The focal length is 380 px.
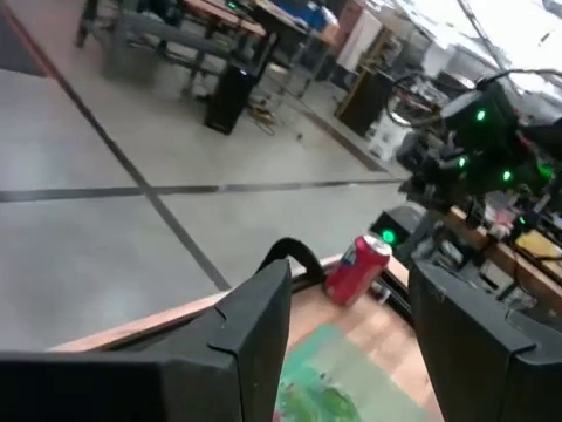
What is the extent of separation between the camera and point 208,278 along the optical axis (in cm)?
184.1

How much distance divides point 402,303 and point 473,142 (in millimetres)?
360

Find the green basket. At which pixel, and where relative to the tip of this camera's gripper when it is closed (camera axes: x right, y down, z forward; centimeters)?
(323,387), offset (3.2, 19.7, 35.2)

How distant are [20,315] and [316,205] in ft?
7.189

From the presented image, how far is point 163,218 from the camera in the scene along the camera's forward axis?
205.4 centimetres

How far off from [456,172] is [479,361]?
18.91 inches

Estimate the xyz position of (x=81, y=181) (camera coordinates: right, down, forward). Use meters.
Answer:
(-0.991, -0.149, 2.001)

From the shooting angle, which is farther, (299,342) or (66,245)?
(66,245)

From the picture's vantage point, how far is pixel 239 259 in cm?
207.5

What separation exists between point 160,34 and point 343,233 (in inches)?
88.57

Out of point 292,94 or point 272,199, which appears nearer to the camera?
point 272,199

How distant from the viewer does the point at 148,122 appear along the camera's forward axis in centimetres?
289.3

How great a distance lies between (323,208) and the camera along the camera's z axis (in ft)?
10.344

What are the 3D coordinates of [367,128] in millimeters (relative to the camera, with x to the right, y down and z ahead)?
(1286, -1225, 5545)

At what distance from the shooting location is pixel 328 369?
499mm

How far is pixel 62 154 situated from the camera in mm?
2112

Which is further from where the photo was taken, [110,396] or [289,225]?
[289,225]

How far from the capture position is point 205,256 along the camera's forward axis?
1972 millimetres
